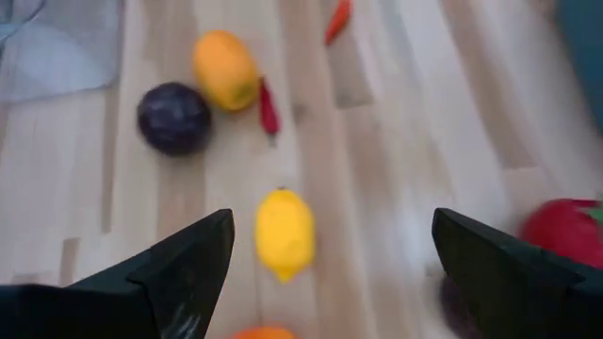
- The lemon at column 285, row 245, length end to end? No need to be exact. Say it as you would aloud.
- Seventy millimetres.
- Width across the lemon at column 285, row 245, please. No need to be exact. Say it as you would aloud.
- Forty-four millimetres.
